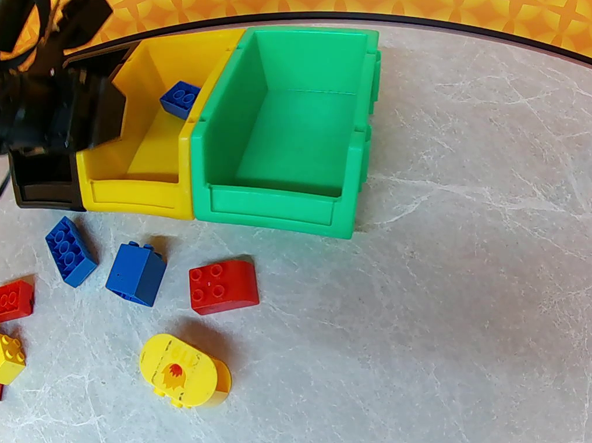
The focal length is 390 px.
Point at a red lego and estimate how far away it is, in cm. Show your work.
Pixel: (220, 286)
Endpoints: (190, 292), (256, 280)
Apparent span = √((256 − 190)² + (292 − 280)²) = 67 px
Actual span ≈ 5.0 cm
Depth = focal length × actual span / apparent span = 390 × 5.0 / 67 = 29.1 cm
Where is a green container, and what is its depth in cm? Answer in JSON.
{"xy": [282, 138], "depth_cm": 33.8}
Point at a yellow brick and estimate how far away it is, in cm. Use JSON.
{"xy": [3, 357], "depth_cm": 25.4}
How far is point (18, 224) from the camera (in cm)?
34.2
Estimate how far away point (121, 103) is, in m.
0.274
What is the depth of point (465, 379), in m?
0.257
